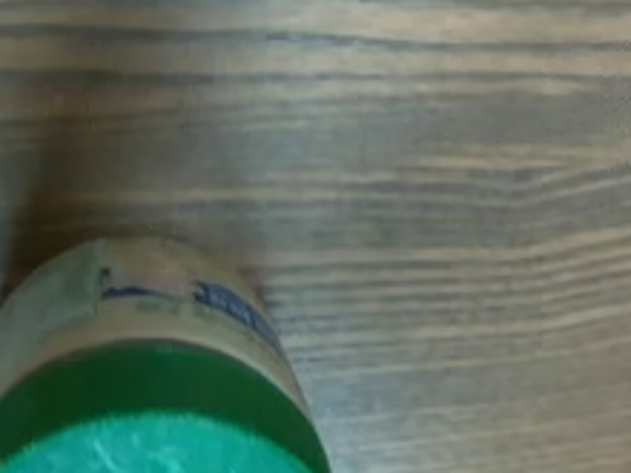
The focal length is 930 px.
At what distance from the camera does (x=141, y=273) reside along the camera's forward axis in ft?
0.589

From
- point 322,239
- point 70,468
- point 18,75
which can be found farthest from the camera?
point 322,239

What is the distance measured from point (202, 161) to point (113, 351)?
68 millimetres

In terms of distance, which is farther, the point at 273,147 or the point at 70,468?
the point at 273,147

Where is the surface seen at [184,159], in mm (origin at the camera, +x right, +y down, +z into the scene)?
(-29, -17, 206)

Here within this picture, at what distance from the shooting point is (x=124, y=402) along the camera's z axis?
135mm

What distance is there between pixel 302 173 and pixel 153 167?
0.034 meters

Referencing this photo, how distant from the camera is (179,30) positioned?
19.7cm

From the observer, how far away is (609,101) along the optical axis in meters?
0.223

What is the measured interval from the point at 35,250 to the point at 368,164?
7.8 cm

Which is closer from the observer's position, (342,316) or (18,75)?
(18,75)

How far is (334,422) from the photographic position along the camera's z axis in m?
0.234

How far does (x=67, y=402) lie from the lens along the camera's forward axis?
137 millimetres

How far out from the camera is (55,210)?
0.666 ft

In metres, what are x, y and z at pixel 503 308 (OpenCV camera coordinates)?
(0.046, 0.017, 0.235)

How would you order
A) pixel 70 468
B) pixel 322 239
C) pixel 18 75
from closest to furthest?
pixel 70 468 < pixel 18 75 < pixel 322 239

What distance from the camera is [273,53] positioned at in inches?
7.98

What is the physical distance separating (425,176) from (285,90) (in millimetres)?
40

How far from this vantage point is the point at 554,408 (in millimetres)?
247

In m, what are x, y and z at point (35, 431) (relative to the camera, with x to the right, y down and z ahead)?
(-0.040, 0.028, 0.131)

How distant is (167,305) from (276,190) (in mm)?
55

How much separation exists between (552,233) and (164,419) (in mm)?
129
